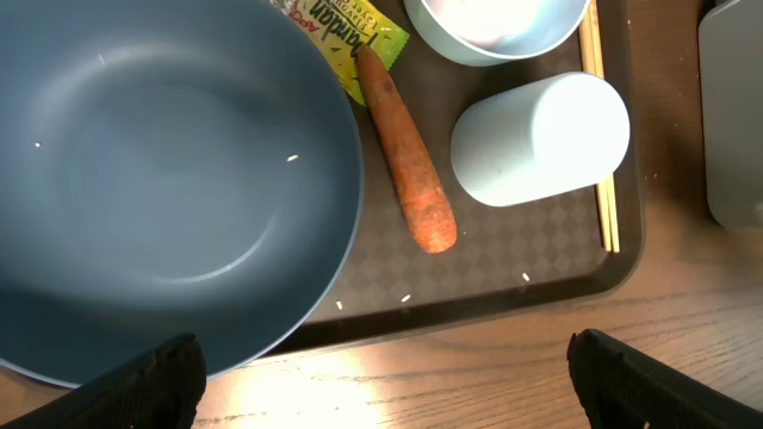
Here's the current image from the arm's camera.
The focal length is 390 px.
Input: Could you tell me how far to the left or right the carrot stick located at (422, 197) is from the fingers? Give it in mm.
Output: 23 millimetres to the right
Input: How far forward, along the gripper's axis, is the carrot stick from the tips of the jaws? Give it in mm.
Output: 140 millimetres
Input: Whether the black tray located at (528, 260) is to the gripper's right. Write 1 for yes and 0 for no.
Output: 1
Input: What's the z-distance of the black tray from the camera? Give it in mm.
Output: 276 millimetres
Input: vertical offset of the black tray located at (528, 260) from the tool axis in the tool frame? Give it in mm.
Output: 78 millimetres down
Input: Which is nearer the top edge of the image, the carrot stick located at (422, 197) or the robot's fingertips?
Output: the carrot stick located at (422, 197)
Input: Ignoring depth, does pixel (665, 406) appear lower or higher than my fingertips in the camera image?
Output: lower
